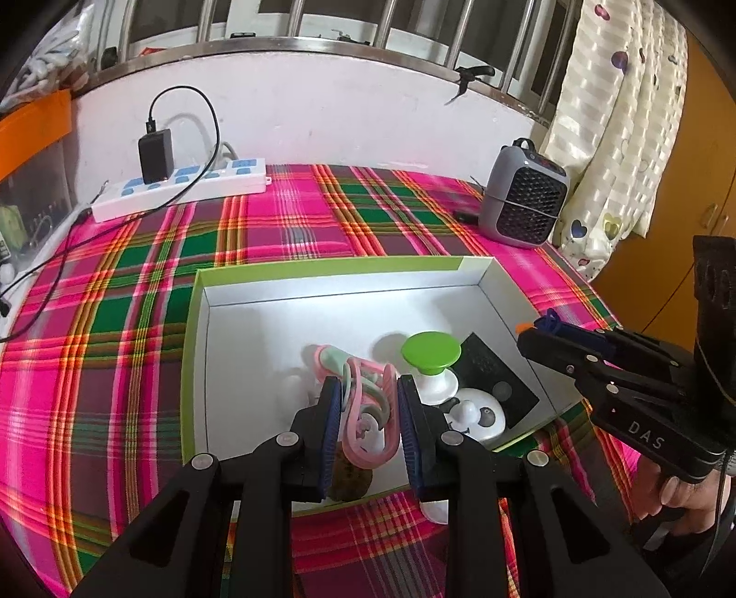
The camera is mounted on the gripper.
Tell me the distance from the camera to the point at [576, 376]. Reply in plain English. 5 inches from the camera.
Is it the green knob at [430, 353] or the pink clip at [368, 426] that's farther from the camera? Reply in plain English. Farther: the green knob
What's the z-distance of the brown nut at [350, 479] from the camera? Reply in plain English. Looks like 4 inches.
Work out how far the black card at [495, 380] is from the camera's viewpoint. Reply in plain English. 6 inches.
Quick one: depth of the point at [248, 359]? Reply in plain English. I'd say 6 inches.
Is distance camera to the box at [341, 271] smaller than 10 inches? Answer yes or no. Yes
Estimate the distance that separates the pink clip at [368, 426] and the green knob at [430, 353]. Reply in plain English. Around 2 inches, point to point.
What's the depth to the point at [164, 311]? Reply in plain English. Depth: 7 inches.
